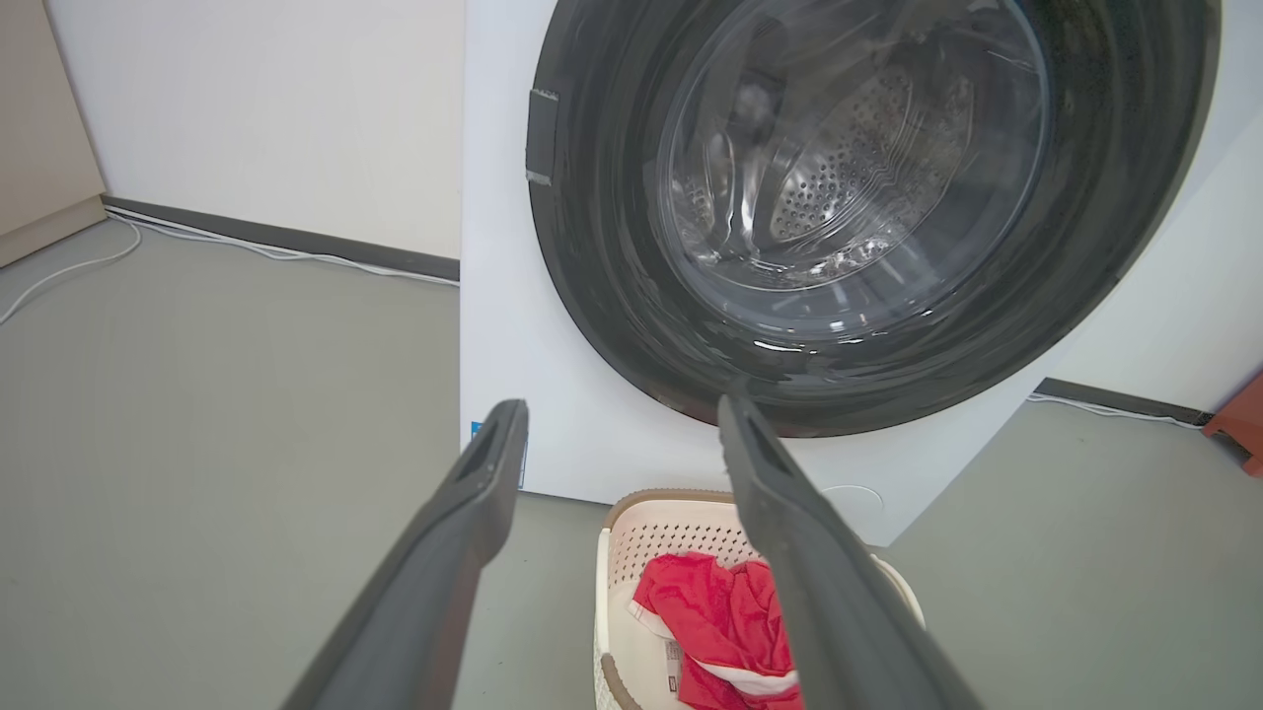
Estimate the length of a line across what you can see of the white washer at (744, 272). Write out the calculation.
True size ~ 57.2 cm
Opposite edges: (462, 272), (1122, 272)
Apparent size = 1122 - 462 = 660 px
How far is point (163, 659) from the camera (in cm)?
44.0
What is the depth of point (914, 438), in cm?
57.4
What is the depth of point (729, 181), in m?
0.43
